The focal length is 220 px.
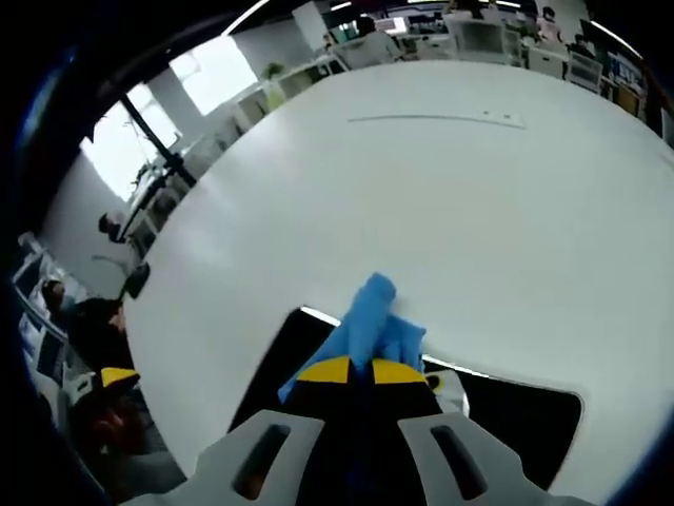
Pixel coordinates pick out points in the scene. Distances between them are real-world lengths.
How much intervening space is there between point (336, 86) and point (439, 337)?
30.40 inches

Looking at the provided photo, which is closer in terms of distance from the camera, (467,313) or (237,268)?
(467,313)

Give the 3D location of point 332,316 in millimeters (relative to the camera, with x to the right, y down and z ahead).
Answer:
(-13, 44, 161)

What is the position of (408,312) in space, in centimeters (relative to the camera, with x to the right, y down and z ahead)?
(3.9, 3.7, 14.4)

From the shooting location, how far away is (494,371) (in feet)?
0.333

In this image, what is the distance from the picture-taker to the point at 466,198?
0.177 m

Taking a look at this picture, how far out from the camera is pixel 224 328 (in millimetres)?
189

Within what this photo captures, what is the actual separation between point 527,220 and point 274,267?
23.7 cm

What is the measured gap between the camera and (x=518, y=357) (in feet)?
0.326

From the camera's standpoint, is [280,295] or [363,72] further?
[363,72]

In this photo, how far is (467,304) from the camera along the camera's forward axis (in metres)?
0.132

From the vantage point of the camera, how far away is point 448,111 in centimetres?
27.7

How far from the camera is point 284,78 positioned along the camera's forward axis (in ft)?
8.540

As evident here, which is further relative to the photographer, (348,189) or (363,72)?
(363,72)

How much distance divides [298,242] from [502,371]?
0.203m

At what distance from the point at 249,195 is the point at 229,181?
5.16 inches

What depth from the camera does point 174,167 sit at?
58.6 cm

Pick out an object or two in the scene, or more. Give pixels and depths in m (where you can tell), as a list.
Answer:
- table [420,199]: 0.193 m
- mirror [526,416]
- cleaning cloth [363,320]: 0.113 m
